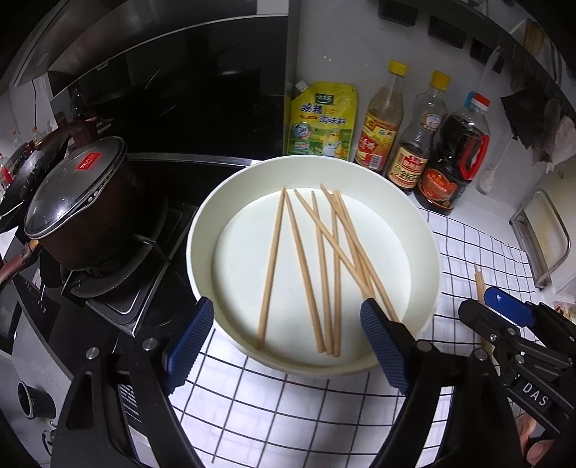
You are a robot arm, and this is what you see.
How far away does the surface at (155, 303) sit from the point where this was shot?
approximately 249mm
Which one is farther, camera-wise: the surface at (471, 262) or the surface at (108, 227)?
the surface at (471, 262)
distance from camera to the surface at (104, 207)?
approximately 181mm
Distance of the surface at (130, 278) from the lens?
approximately 256mm
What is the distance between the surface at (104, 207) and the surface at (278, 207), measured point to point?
approximately 234mm
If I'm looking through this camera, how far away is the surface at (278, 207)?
approximately 315mm
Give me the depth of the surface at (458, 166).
approximately 289mm
